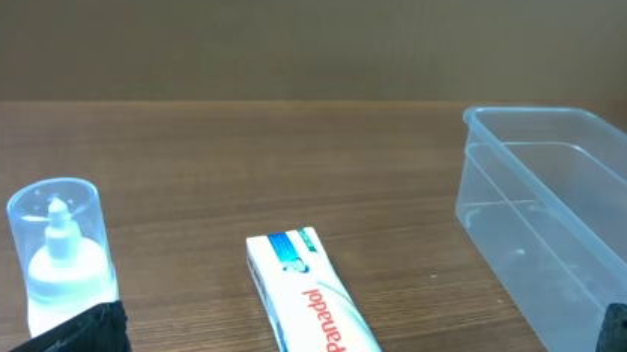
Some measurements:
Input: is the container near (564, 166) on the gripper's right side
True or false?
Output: true
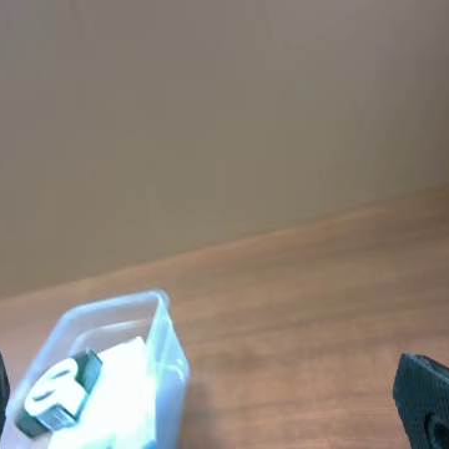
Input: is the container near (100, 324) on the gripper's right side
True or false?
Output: false
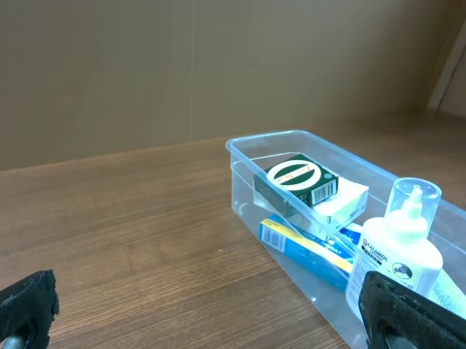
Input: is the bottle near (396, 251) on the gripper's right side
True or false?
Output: true
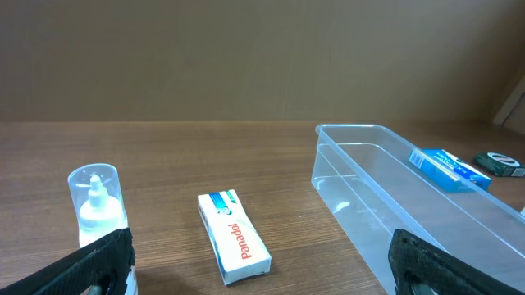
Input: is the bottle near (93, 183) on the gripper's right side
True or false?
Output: false
